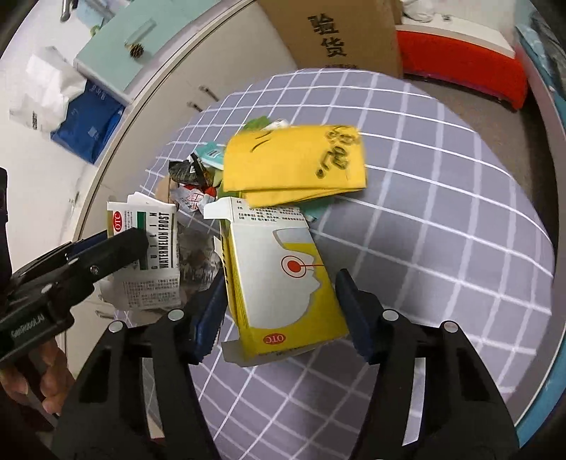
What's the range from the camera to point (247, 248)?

From the lens, point (247, 248) is about 0.112 metres away.

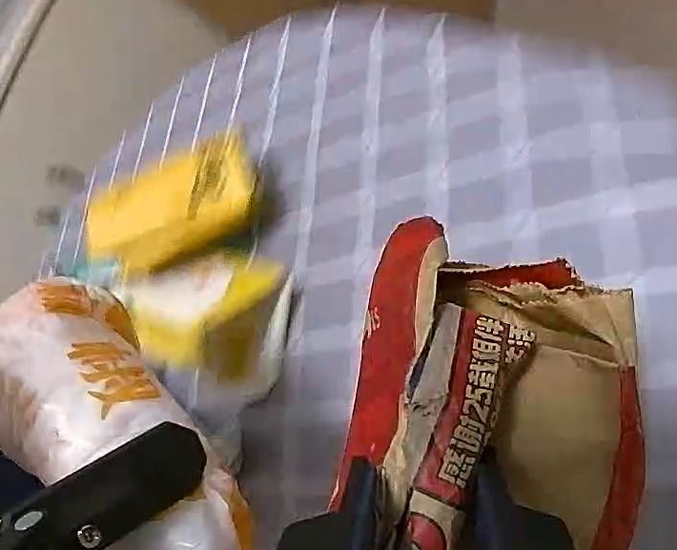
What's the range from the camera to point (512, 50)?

From the lens, point (512, 50) is about 0.266 metres away.

